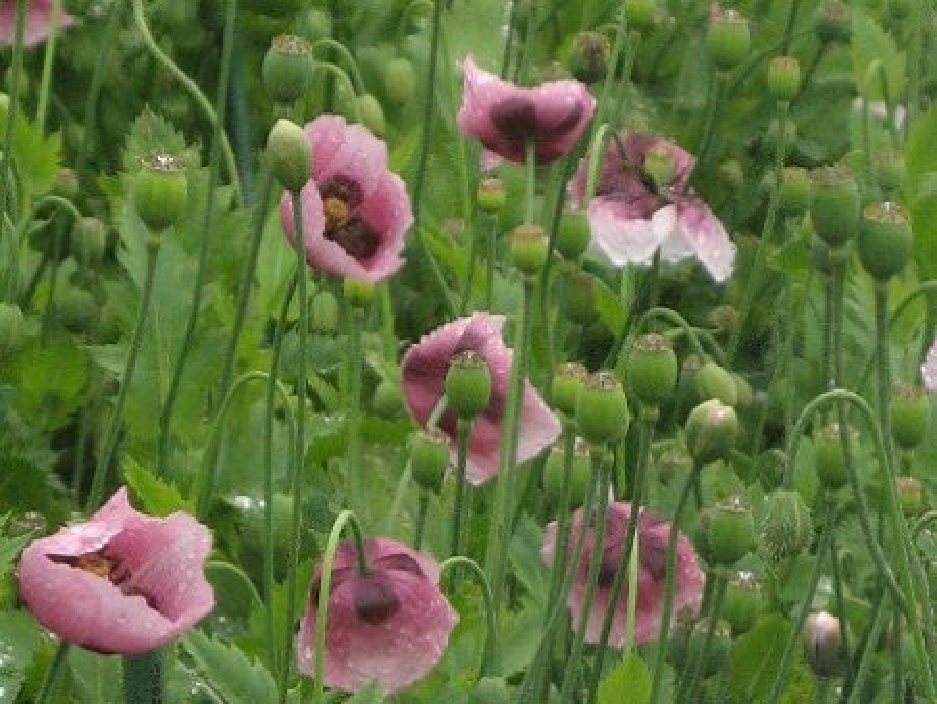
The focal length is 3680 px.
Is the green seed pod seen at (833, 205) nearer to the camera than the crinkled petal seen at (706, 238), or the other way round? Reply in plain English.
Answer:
Closer: the green seed pod
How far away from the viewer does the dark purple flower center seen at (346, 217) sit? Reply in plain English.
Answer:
About 6.6 feet.
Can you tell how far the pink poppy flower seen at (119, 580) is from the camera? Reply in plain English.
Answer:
5.4 feet or so.
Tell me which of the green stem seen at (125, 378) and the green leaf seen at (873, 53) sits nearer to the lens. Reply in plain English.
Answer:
The green stem sits closer.
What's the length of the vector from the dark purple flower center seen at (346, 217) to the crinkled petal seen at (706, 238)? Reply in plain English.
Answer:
Around 0.7 feet.
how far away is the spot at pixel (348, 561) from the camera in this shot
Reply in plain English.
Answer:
About 6.0 feet from the camera.
